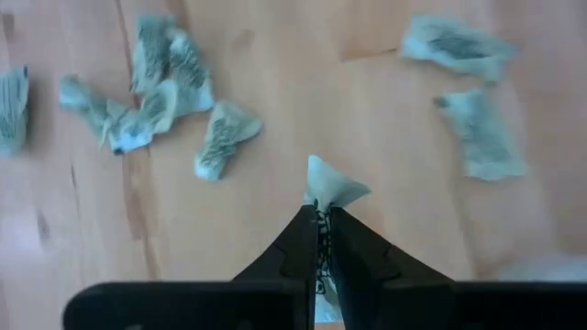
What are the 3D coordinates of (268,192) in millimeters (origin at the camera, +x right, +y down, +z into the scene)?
(-17, 15, 180)

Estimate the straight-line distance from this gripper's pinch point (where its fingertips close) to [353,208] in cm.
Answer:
6.9

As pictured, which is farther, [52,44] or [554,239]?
[52,44]

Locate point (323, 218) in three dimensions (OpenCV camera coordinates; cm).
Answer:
(0.9, 1.7, 9.7)

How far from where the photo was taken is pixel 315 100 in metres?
0.179

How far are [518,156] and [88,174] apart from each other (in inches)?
10.37

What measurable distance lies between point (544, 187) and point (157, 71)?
0.236 meters

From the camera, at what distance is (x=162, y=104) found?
0.176 m

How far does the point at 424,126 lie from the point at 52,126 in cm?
24.0

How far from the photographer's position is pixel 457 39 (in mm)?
167

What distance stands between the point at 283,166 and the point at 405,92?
0.084 metres

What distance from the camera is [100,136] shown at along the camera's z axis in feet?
0.591

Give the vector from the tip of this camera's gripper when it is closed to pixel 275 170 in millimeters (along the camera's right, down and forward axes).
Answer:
(-23, -17, 71)

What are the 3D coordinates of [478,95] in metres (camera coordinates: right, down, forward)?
(0.099, -0.039, 0.160)

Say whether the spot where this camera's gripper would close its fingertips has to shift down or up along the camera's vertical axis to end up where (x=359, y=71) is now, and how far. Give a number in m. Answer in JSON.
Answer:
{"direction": "up", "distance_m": 0.077}

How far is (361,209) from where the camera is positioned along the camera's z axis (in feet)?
0.569

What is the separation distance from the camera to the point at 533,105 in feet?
0.544

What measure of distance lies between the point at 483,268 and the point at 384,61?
5.15 inches

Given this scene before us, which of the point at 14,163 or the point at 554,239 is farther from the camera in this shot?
the point at 14,163

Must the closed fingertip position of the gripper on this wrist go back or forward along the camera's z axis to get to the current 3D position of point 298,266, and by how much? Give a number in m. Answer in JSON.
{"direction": "back", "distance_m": 0.046}

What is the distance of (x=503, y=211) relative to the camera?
165 millimetres

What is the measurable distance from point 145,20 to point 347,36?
0.123 metres

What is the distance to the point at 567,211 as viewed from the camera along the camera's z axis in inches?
6.36

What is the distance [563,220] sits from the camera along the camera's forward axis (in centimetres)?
16.2
